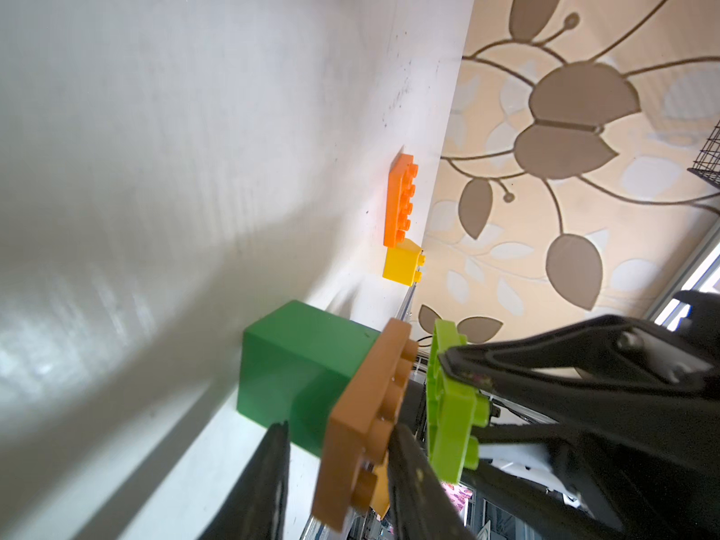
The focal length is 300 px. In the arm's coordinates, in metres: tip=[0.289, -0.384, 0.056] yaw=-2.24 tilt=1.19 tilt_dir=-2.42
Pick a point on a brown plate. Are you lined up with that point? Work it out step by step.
Brown plate: pixel (357, 420)
Going straight down, the gripper lands at: (310, 426)
Offset right in the picture ≈ -0.008 m (measured parallel to the ground, though from here the point appears right of the landing spot)
Offset up in the picture ≈ 0.027 m
Picture right, in the arm's axes = (cos(yaw), sin(yaw)) = (cos(-2.24), sin(-2.24)) = (-0.620, -0.784)
Picture up, in the arm's axes = (-sin(yaw), cos(yaw)) = (0.784, -0.620)
Move = offset right * picture right + offset up * picture up = -0.008 * (-0.620, -0.784) + 0.027 * (0.784, -0.620) = (0.026, -0.010) m
New position = tip + move = (0.289, -0.384) + (0.026, -0.010) = (0.315, -0.394) m
Distance to move = sqrt(0.026^2 + (-0.010)^2) = 0.028 m
Lined up (within 0.02 m)? 0.028 >= 0.02, so no
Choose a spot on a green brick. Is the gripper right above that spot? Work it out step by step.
Green brick: pixel (297, 368)
Going straight down, the gripper lands at: (310, 426)
Offset right in the picture ≈ 0.006 m (measured parallel to the ground, though from here the point appears left of the landing spot)
Offset up in the picture ≈ 0.018 m
Picture right, in the arm's axes = (cos(yaw), sin(yaw)) = (cos(-2.24), sin(-2.24)) = (-0.620, -0.784)
Picture up, in the arm's axes = (-sin(yaw), cos(yaw)) = (0.784, -0.620)
Move = offset right * picture right + offset up * picture up = 0.006 * (-0.620, -0.784) + 0.018 * (0.784, -0.620) = (0.010, -0.016) m
New position = tip + move = (0.289, -0.384) + (0.010, -0.016) = (0.299, -0.400) m
Distance to move = sqrt(0.010^2 + (-0.016)^2) = 0.019 m
Lined up (within 0.02 m)? 0.019 < 0.02, so yes
